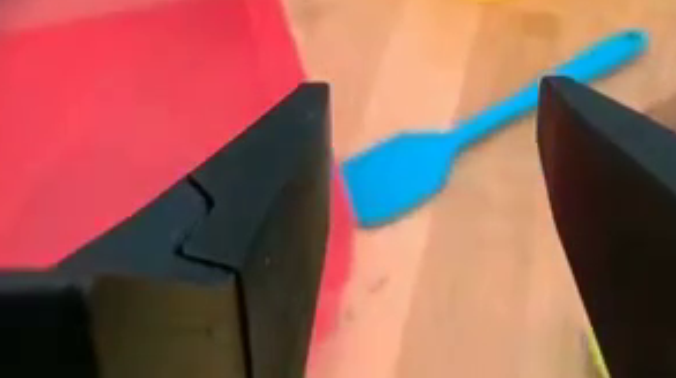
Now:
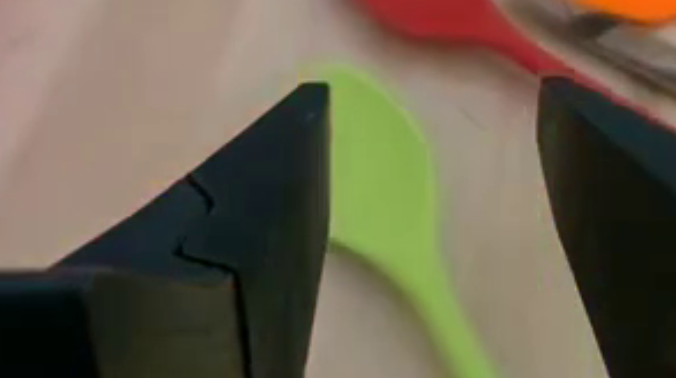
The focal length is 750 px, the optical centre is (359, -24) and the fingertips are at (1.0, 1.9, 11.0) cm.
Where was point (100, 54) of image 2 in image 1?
[438, 295]
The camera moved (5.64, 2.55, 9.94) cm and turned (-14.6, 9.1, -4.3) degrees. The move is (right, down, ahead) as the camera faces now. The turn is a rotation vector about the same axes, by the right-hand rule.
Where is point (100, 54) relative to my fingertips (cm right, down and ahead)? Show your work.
Match in image 1: (438, 295)
Lens distortion: small
Corrected for the turn = (438, 295) rotated by (14.6, -9.1, 4.3) degrees = (301, 87)
Parallax in x = 301 - 100 = 201 px
Pixels from centre = 301 - 359 = -58 px
Depth = (focal length × move right - pixels from centre × move ahead) / parallax = (750 × 5.64 - (-58) × 9.94) / 201 = (4230 - (-576.52)) / 201 = 4806.52 / 201 = 23.9 cm
Right of the camera = (x - centre x) × depth / focal length = (100 - 359) × 23.9 / 750 = -8.3 cm
Down from the camera = (y - centre y) × depth / focal length = (54 - (-24)) × 23.9 / 750 = 2.5 cm
From the fingertips = (right, down, depth) - fingertips = (-8.3, 2.5, 23.9) - (1.0, 1.9, 11.0) = (-9.3, 0.6, 12.9) cm
Between the fingers? no
